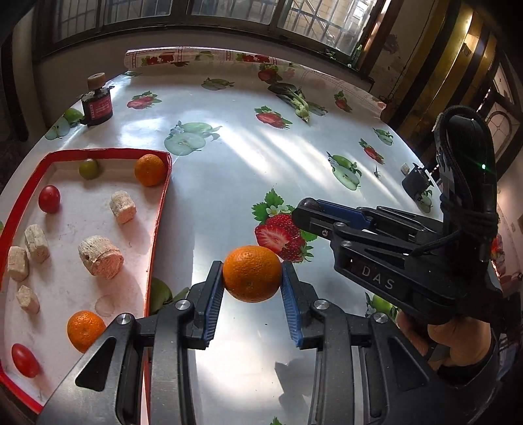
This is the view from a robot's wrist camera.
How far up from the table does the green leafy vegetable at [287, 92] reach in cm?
about 3.0 cm
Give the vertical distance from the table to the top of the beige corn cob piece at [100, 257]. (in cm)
about 3.9 cm
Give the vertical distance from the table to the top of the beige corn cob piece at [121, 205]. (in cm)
about 2.7 cm
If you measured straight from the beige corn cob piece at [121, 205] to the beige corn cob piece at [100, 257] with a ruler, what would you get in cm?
about 5.8 cm
